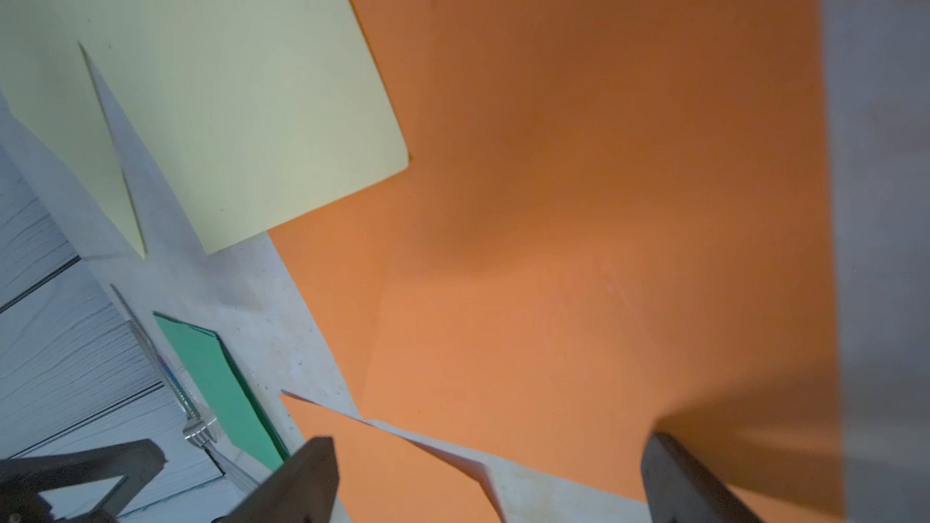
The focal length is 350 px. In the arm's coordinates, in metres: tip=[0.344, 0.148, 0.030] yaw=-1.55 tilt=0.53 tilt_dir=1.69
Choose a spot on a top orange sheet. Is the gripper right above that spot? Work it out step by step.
Top orange sheet: at (578, 284)
Where the gripper would land: (528, 385)
Error right in the image ≈ 0.012 m
Error up in the image ≈ 0.041 m
Image right, in the arm's axes = (cos(yaw), sin(yaw)) = (cos(-1.55), sin(-1.55)) = (0.021, -1.000)
Image up, in the arm's axes = (-sin(yaw), cos(yaw)) = (1.000, 0.021)
Move = error right * image right + error up * image up = 0.012 * (0.021, -1.000) + 0.041 * (1.000, 0.021) = (0.041, -0.011) m
Goal = tip + move = (0.344, 0.148) + (0.041, -0.011) = (0.385, 0.137) m
Distance to move = sqrt(0.041^2 + (-0.011)^2) = 0.042 m
Lined up (within 0.02 m)? 0.042 >= 0.02, so no
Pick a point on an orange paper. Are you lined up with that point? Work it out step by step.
Orange paper: at (404, 495)
Where the gripper would land: (528, 385)
Error right in the image ≈ -0.075 m
Error up in the image ≈ -0.136 m
Image right, in the arm's axes = (cos(yaw), sin(yaw)) = (cos(-1.55), sin(-1.55)) = (0.021, -1.000)
Image up, in the arm's axes = (-sin(yaw), cos(yaw)) = (1.000, 0.021)
Move = error right * image right + error up * image up = -0.075 * (0.021, -1.000) + (-0.136) * (1.000, 0.021) = (-0.138, 0.072) m
Goal = tip + move = (0.344, 0.148) + (-0.138, 0.072) = (0.206, 0.220) m
Distance to move = sqrt((-0.138)^2 + 0.072^2) = 0.156 m
Lined up (within 0.02 m)? 0.156 >= 0.02, so no
